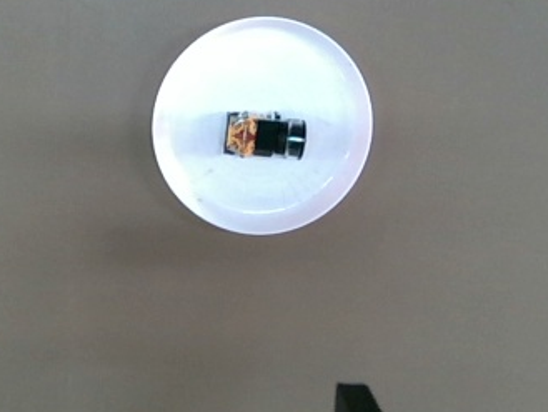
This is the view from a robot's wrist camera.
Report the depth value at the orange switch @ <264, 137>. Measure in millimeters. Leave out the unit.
535
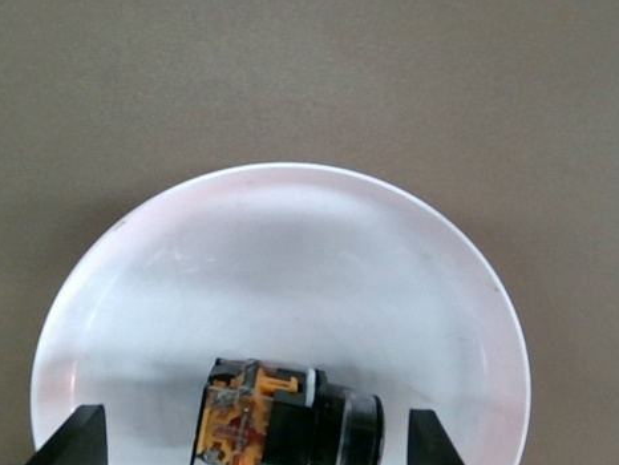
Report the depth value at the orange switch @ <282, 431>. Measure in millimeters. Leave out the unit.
179
